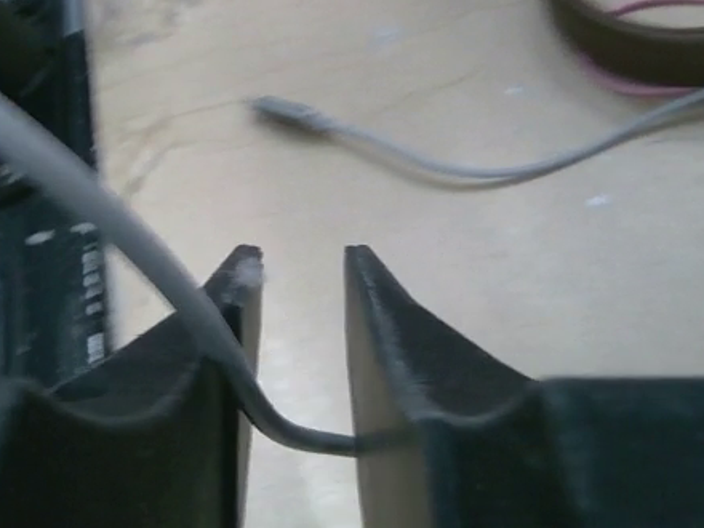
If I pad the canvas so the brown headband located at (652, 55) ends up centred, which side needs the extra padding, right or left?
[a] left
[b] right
[b]
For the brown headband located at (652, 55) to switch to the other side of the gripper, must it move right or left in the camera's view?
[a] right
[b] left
[b]
